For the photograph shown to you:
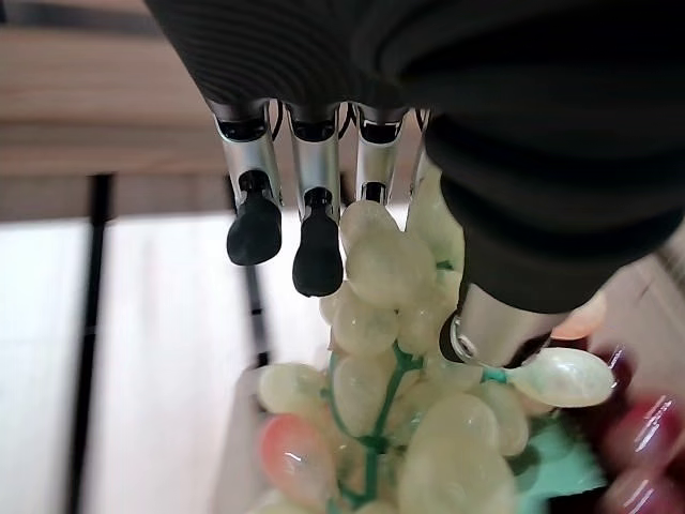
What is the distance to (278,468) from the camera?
0.110m

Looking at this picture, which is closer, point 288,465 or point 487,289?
point 487,289

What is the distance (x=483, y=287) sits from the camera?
3.04 inches

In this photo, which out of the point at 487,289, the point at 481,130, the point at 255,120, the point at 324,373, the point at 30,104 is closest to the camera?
the point at 481,130

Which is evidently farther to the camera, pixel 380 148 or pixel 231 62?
pixel 380 148

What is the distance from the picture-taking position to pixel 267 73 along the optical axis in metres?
0.072

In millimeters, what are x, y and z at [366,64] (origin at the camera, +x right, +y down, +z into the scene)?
(3, -40, 62)

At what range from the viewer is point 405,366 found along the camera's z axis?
121 millimetres

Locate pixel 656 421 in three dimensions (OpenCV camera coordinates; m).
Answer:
(0.138, 0.065, 0.151)

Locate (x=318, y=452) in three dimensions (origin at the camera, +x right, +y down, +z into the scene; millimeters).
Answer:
(-11, 60, 115)

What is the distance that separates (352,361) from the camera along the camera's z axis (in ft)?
0.400

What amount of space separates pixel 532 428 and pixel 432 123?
12.4 centimetres

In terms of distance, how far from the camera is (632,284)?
0.207m

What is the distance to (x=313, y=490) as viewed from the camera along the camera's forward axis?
107 millimetres

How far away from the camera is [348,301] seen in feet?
0.408

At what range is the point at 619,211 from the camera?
0.166ft

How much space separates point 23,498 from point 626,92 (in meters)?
0.200

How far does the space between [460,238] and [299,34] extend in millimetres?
78

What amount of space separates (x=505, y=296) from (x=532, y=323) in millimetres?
11

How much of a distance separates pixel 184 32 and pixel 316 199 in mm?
73

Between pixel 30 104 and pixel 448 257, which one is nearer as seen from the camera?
pixel 448 257

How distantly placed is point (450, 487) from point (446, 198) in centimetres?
7.4

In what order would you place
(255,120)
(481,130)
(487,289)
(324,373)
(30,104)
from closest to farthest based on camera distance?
(481,130)
(487,289)
(255,120)
(324,373)
(30,104)
